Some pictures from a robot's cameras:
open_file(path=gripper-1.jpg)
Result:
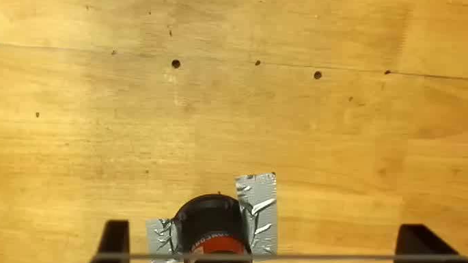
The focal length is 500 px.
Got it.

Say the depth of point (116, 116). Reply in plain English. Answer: It's 56.7 centimeters away.
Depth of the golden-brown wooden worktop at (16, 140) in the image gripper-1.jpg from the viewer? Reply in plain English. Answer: Around 55.9 centimeters.
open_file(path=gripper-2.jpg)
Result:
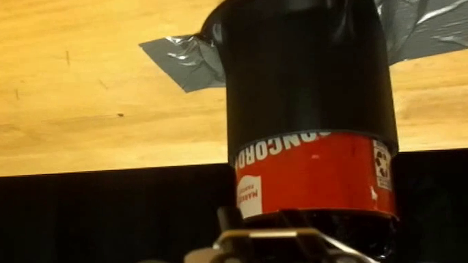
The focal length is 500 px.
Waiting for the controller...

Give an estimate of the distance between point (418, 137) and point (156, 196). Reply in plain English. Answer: Approximately 41.4 centimeters.
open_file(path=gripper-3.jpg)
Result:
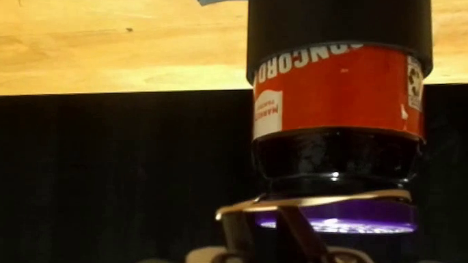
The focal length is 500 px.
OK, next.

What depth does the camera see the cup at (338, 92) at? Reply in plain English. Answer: 20.3 centimeters, roughly.
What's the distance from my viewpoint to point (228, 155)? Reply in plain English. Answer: Close to 72.7 centimeters.
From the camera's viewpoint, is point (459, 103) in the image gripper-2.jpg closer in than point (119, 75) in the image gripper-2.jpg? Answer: No.
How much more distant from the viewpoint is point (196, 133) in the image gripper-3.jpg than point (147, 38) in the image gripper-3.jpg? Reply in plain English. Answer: It's 36.5 centimeters farther away.
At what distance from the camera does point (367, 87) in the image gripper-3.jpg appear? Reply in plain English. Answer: The camera is 20.4 centimeters from point (367, 87) in the image gripper-3.jpg.
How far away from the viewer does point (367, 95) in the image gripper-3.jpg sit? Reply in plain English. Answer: That's 20.4 centimeters.
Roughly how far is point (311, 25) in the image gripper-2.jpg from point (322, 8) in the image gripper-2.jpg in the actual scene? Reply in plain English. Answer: Close to 0.9 centimeters.
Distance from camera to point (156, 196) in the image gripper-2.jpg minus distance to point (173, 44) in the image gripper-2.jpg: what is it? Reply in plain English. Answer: by 47.7 centimeters
